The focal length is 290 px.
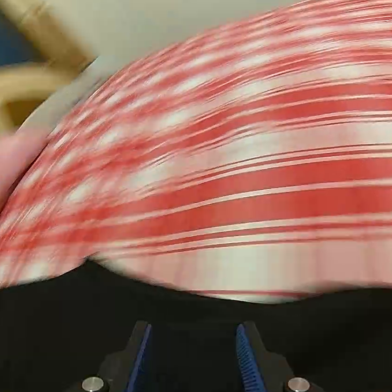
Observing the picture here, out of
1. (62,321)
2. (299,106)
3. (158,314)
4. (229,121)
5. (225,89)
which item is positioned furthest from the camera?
(225,89)

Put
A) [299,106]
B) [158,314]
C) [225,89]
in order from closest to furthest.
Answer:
[158,314] < [299,106] < [225,89]

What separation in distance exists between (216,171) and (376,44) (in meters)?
0.424

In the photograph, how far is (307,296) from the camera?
174 mm

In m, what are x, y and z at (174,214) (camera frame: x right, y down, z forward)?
(-0.024, 0.020, 0.309)

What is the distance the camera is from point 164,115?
1.759 feet

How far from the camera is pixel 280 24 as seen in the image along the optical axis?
0.730m

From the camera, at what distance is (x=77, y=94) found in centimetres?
120.7

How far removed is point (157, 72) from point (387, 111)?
29.00 inches

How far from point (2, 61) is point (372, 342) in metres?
1.975

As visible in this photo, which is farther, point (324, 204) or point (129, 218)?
point (129, 218)

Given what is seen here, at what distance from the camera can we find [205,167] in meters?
0.343

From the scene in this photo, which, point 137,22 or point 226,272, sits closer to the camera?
point 226,272

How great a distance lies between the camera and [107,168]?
19.33 inches

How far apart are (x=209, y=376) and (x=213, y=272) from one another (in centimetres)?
8.6

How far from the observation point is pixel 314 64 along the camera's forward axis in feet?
1.362

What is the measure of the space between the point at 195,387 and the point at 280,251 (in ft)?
0.387

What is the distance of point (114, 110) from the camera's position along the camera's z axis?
75.7cm

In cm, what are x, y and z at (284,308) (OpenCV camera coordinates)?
(6.0, 7.3, 17.3)

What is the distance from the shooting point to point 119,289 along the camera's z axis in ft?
0.838

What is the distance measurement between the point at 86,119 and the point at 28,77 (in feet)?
3.027

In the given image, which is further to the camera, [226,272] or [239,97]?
[239,97]

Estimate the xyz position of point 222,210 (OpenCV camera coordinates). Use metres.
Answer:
(0.025, 0.014, 0.274)
